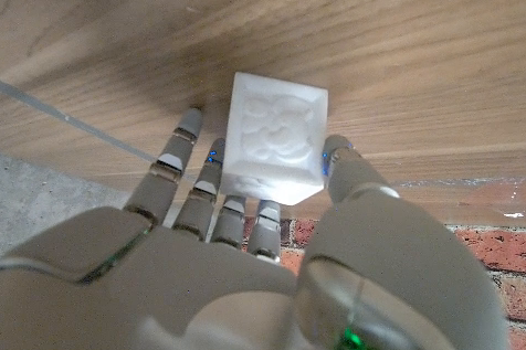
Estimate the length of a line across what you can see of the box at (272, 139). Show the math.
True size ≈ 4.6 cm
Edge pixels: (227, 133), (321, 146)
Size in the image = sqrt((321 - 227)^2 + (146 - 133)^2) = 95 px
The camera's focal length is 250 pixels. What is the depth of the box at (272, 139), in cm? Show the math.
Distance = focal length * true size / size in the image = 250 * 4.6 / 95 = 12.1 cm
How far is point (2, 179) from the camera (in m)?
0.34
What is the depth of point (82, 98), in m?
0.18
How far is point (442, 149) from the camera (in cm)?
18.8
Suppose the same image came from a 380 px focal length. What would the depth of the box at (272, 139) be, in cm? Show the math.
Distance = focal length * true size / size in the image = 380 * 4.6 / 95 = 18.4 cm
